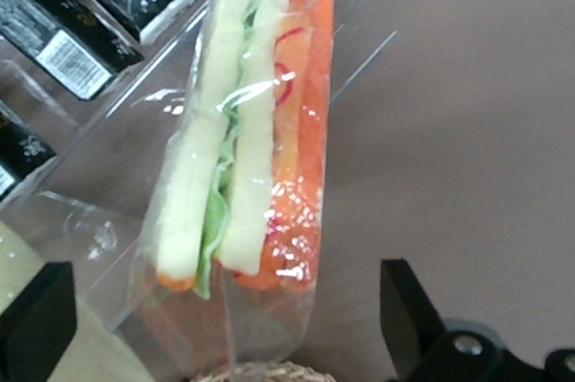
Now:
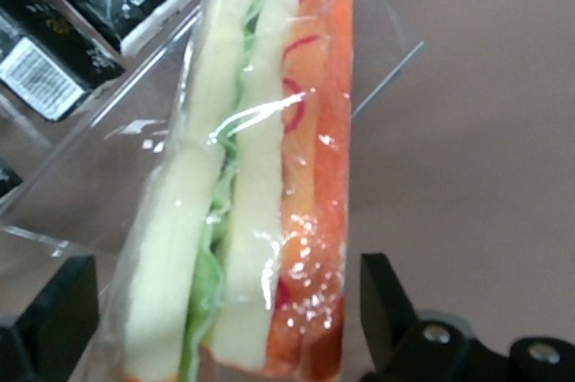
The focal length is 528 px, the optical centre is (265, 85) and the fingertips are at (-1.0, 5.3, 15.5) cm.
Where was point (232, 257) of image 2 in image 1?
[235, 196]
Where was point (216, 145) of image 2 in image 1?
[222, 114]
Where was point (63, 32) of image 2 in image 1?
[91, 24]
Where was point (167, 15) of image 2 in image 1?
[179, 9]
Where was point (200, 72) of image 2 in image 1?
[208, 59]
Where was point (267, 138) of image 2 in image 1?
[261, 109]
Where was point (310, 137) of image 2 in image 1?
[296, 108]
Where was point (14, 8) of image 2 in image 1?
[51, 5]
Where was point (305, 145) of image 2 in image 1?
[292, 114]
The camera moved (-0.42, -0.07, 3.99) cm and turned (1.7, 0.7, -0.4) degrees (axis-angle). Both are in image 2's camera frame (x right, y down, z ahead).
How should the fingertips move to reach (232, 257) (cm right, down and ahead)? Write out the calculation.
Same point in image 1: (235, 196)
Lens distortion: small
With the camera's turn undone = (235, 196) rotated by (-1.7, -0.7, 0.4) degrees = (227, 212)
Parallax in y = 212 - 257 = -45 px
Pixels from centre = 212 - 85 = 127 px
Depth = (focal length * move down - pixels from centre * move ahead) / parallax = (528 * (-0.07) - 127 * 3.99) / (-45) = (-36.96 - 506.73) / (-45) = -543.69 / (-45) = 12.1 cm
Right of the camera = (x - centre x) * depth / focal length = (232 - 265) * 12.1 / 528 = -0.8 cm
Down from the camera = (y - centre y) * depth / focal length = (257 - 85) * 12.1 / 528 = 3.9 cm
From the fingertips = (right, down, depth) - fingertips = (-0.8, 3.9, 12.1) - (-1.0, 5.3, 15.5) = (0.2, -1.4, -3.4) cm
Between the fingers? maybe
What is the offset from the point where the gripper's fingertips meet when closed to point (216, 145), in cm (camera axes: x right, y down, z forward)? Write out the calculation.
Same point in image 1: (222, 114)
Lens distortion: small
With the camera's turn undone = (222, 114) rotated by (-1.7, -0.7, 0.4) degrees = (215, 129)
Parallax in y = 129 - 145 = -16 px
Pixels from centre = 129 - 85 = 44 px
Depth = (focal length * move down - pixels from centre * move ahead) / parallax = (528 * (-0.07) - 44 * 3.99) / (-16) = (-36.96 - 175.56) / (-16) = -212.52 / (-16) = 13.3 cm
Right of the camera = (x - centre x) * depth / focal length = (216 - 265) * 13.3 / 528 = -1.2 cm
Down from the camera = (y - centre y) * depth / focal length = (145 - 85) * 13.3 / 528 = 1.5 cm
From the fingertips = (right, down, depth) - fingertips = (-1.2, 1.5, 13.3) - (-1.0, 5.3, 15.5) = (-0.2, -3.8, -2.2) cm
Between the fingers? no
